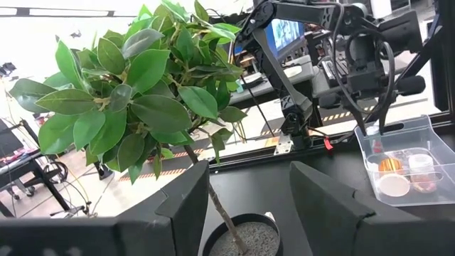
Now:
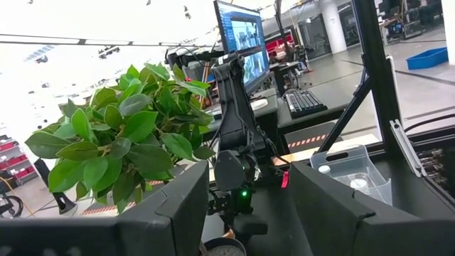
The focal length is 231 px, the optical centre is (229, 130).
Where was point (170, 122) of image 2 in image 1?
[191, 74]
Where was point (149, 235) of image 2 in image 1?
on the gripper
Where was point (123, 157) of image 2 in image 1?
[127, 112]
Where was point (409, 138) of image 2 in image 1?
out of view
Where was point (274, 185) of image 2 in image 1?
[311, 157]
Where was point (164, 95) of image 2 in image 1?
[182, 39]
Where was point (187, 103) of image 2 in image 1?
[211, 51]
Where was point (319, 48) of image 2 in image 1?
hidden
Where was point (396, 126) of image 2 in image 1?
out of view
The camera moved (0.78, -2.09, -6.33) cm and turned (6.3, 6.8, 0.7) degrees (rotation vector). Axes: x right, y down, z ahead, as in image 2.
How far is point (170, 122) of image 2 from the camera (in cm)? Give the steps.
In image 1: (191, 74)
Lens distortion: small
With the camera's turn undone = (191, 74) rotated by (-6.3, -6.8, -0.7) degrees = (163, 100)
Shift in y = 100 - 122 = -22 px
Pixels from centre = 100 - 130 = -30 px
Depth = (focal length × move down - pixels from centre × move ahead) / shift = (231 × (-2.09) - (-30) × (-6.33)) / (-22) = (-482.79 - 189.9) / (-22) = -672.69 / (-22) = 30.6 cm
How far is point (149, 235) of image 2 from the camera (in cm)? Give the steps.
In image 1: it moves with the camera, so can't triangulate
Depth ≈ 4.5 cm
